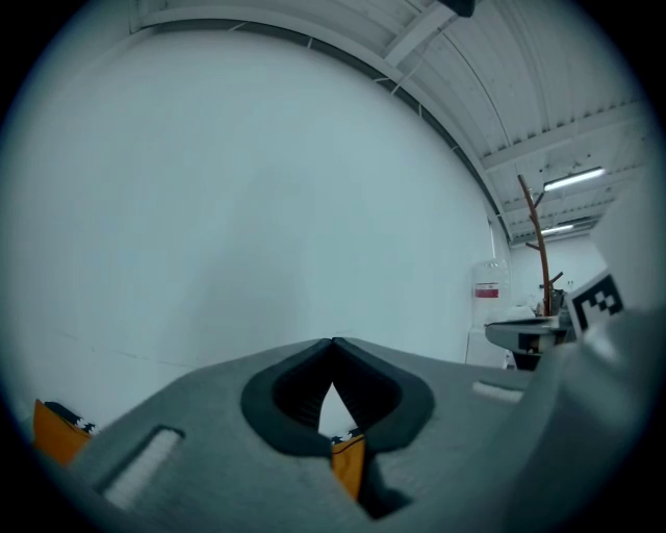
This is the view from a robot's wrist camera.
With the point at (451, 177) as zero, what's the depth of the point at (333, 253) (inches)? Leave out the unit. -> -23.8
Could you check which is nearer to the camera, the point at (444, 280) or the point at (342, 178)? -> point at (342, 178)
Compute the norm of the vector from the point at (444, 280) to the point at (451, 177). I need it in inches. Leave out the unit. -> 37.9
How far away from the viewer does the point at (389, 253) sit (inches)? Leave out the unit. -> 21.0
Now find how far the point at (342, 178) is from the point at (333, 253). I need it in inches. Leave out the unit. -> 10.5
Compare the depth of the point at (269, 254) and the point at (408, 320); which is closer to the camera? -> point at (269, 254)
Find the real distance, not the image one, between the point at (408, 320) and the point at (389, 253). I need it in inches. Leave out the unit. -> 10.4
